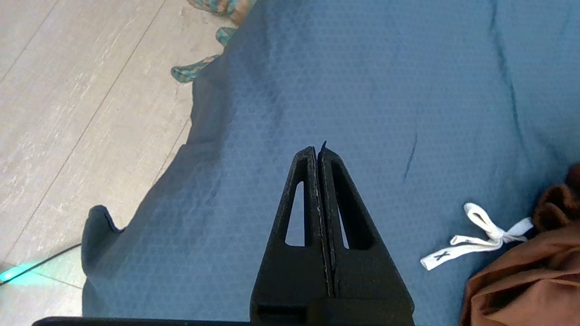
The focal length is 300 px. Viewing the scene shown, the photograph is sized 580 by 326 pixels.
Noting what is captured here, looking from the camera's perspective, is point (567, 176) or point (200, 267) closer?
point (200, 267)

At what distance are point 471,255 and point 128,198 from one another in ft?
2.42

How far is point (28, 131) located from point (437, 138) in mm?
841

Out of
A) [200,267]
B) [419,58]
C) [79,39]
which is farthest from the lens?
[79,39]

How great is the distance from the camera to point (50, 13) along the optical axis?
69.0 cm

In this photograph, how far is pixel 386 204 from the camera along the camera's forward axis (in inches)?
10.46

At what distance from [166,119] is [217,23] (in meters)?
0.30

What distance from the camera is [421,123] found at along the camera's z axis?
279 mm

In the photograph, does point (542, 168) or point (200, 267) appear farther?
point (542, 168)

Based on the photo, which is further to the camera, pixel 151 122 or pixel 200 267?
pixel 151 122

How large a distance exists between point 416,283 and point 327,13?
261mm

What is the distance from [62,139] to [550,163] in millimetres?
913

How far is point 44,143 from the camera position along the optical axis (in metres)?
0.69

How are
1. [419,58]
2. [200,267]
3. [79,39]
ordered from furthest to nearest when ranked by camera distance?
[79,39] > [419,58] > [200,267]

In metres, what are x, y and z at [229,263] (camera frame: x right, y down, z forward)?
(-0.045, 0.074, 0.231)

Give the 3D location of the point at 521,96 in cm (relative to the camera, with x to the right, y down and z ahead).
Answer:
(26.1, -8.1, 31.9)

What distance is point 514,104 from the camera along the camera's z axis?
0.32 metres

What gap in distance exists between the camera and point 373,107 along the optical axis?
0.866ft

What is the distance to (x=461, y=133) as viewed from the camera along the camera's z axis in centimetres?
29.4

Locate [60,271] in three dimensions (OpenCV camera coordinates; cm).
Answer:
(-54.1, 24.6, 70.0)

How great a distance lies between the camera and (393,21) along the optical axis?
0.27 meters

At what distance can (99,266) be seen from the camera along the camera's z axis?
0.822 feet

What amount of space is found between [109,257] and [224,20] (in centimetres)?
75.4
